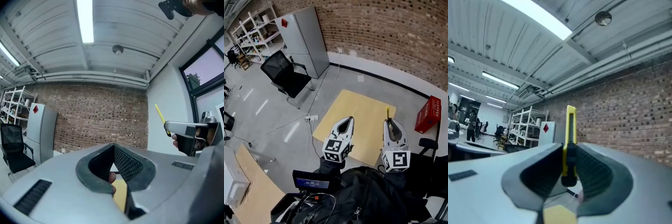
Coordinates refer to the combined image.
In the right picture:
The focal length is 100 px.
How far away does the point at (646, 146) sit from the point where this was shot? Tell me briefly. It's about 3.4 feet away.
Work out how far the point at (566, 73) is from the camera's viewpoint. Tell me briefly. Its depth is about 8.3 feet.
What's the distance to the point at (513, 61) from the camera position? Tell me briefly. I'd say 7.3 feet.
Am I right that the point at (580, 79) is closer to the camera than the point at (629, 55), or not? no
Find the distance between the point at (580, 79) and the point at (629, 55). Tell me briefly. ~3.5 feet
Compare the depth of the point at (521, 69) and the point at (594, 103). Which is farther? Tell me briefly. It's the point at (521, 69).
